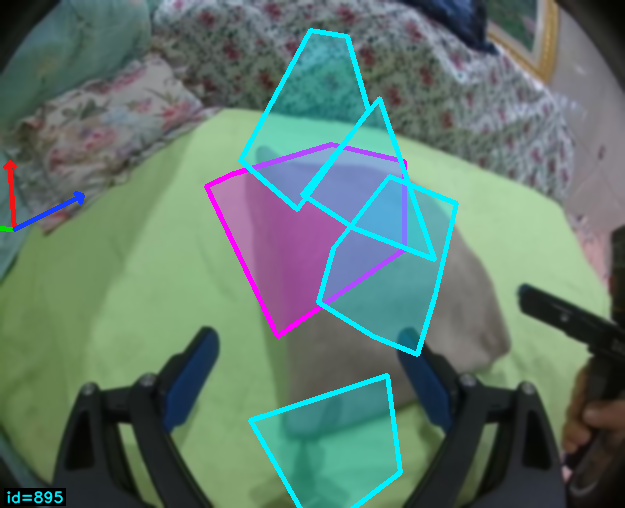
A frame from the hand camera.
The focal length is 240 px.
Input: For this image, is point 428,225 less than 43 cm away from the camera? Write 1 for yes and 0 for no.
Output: 1
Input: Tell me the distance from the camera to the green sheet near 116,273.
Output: Approx. 21.1 cm
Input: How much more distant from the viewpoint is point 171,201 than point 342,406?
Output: Approx. 14.5 cm
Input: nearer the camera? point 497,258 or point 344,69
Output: Point 497,258
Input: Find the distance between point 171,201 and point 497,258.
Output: Approx. 52.5 cm
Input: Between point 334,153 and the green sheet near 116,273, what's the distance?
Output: Approx. 38.3 cm
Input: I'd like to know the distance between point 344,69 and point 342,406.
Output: Approx. 55.2 cm
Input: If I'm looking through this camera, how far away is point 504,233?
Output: Approx. 37.7 cm
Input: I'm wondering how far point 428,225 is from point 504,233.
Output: Approx. 27.9 cm
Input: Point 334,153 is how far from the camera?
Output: Approx. 40.0 cm
